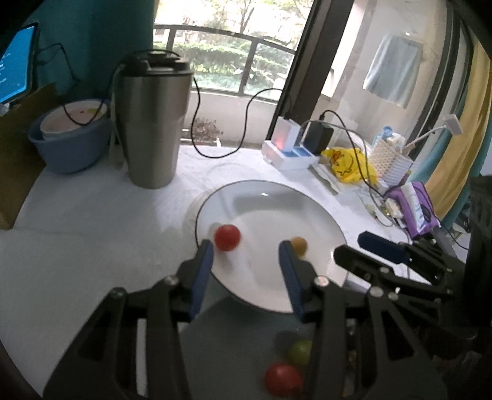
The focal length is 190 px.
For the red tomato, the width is 1.1 in.
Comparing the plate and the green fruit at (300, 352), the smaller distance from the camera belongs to the green fruit.
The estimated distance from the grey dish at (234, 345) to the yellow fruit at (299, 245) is 4.8 in.
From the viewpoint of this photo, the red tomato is 7.0 in away.
